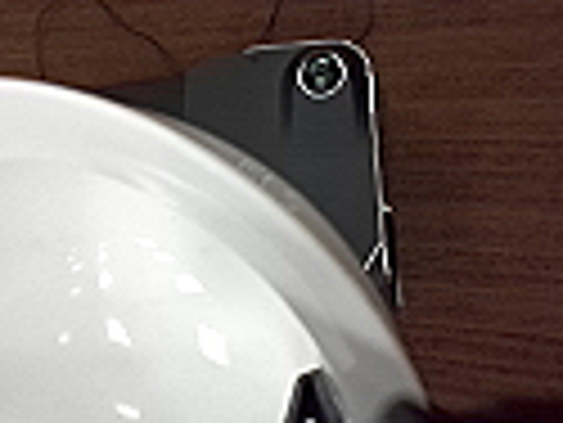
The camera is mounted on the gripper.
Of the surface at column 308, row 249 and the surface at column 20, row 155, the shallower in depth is the surface at column 308, row 249.
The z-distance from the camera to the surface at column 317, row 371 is 0.13 meters.
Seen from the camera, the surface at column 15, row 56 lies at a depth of 0.95 meters.
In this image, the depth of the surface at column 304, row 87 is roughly 0.47 meters.
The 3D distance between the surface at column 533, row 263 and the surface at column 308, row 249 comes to 0.69 meters.
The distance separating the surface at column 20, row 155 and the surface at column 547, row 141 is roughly 0.72 meters.
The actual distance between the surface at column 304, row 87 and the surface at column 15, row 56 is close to 0.83 meters.
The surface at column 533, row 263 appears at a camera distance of 0.66 meters.
